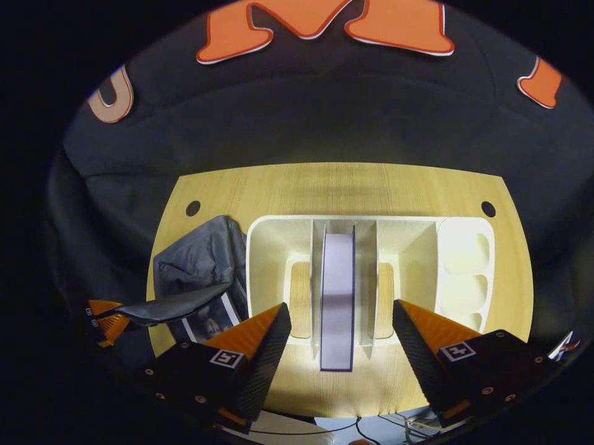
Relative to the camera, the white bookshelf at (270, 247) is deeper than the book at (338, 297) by 6.6 inches.
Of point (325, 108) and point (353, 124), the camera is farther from point (353, 124).
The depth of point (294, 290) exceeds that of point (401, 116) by 4.3 inches.
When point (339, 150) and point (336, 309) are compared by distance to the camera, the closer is point (336, 309).
